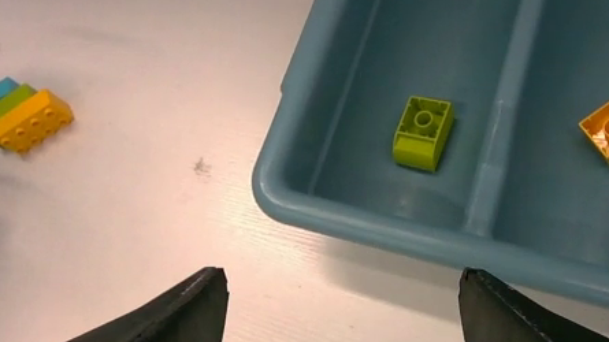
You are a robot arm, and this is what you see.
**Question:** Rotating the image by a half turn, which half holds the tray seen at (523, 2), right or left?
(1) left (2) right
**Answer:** 1

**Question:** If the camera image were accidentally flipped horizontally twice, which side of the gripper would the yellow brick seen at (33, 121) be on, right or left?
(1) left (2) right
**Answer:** 1

